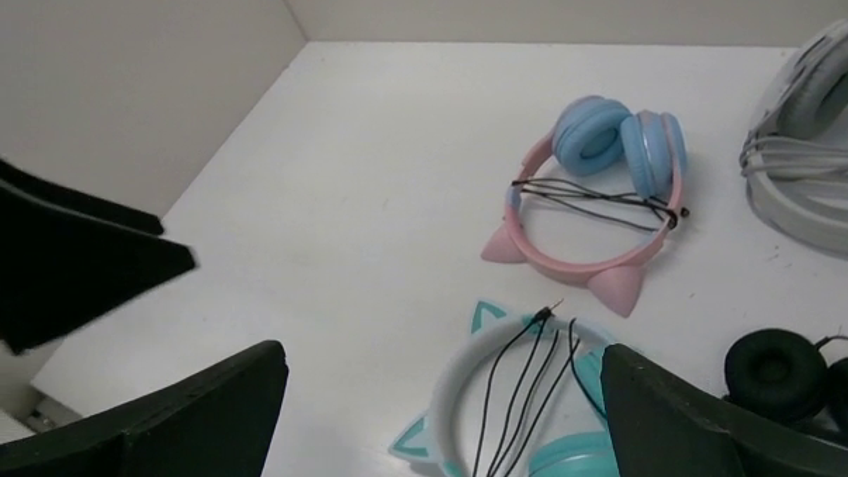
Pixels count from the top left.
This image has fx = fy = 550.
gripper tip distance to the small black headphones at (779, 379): 13.7 in
